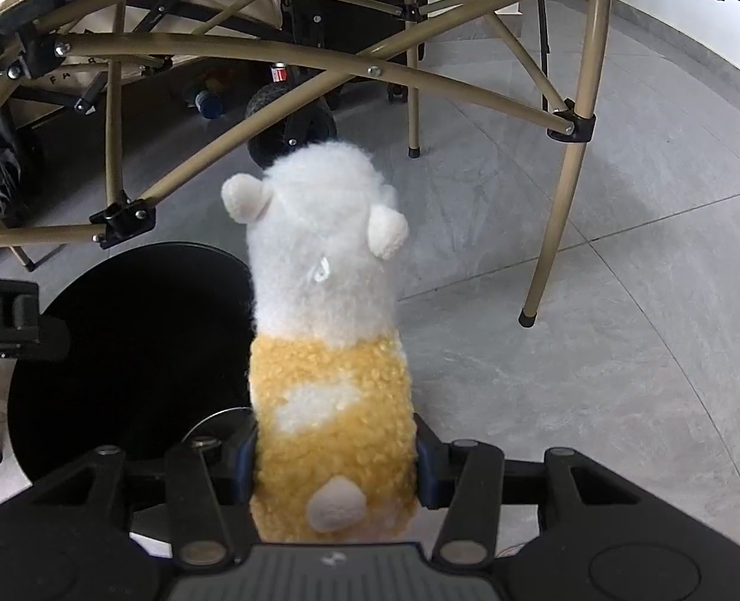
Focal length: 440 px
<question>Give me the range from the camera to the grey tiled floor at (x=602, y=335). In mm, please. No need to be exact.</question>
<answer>about 585 millimetres</answer>
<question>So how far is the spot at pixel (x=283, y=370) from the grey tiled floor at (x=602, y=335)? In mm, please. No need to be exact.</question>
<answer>about 593 millimetres</answer>
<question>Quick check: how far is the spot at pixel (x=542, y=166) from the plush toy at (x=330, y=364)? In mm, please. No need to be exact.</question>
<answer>about 855 millimetres</answer>
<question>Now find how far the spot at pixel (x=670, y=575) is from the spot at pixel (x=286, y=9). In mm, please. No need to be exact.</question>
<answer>about 816 millimetres</answer>
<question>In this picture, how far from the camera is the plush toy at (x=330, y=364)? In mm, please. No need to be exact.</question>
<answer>about 117 millimetres</answer>
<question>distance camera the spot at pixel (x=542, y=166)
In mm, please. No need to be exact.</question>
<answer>about 833 millimetres</answer>
